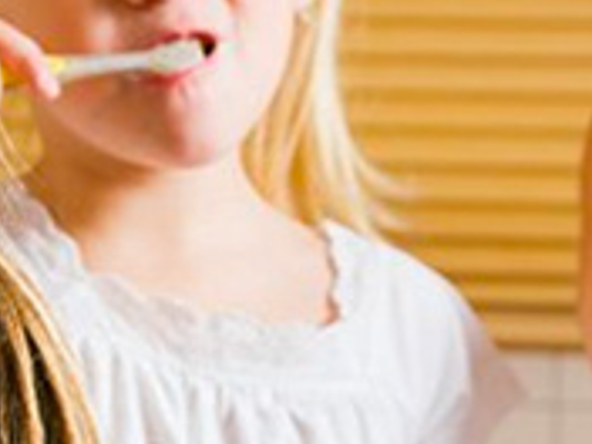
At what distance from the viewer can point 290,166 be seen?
143 cm

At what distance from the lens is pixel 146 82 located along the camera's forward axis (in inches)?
48.0

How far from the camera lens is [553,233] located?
7.86ft

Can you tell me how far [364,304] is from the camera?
51.0 inches

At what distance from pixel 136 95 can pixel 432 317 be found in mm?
195

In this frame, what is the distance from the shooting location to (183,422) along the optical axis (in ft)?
4.01

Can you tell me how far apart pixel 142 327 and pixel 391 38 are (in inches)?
45.7

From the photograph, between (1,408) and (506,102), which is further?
(506,102)

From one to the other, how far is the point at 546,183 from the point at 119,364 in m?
1.21

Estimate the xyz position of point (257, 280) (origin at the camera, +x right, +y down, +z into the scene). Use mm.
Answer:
(-18, 27, 1288)

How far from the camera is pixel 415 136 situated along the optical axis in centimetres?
239

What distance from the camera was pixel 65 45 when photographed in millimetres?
1241

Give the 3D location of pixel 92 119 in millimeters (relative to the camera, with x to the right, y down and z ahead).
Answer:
(-89, -45, 1230)

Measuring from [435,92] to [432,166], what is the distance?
0.21 feet

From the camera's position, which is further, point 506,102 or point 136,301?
point 506,102

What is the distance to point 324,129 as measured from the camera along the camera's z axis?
1.43m

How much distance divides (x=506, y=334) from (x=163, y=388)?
1199 millimetres

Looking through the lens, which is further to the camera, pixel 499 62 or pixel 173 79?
pixel 499 62

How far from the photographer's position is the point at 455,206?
240cm

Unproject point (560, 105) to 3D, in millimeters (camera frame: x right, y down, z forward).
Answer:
(224, -98, 2383)

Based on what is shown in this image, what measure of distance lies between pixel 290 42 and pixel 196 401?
215 mm

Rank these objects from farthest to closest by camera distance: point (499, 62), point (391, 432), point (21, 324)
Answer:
point (499, 62) → point (391, 432) → point (21, 324)

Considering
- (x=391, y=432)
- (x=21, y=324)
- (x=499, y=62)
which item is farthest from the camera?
(x=499, y=62)
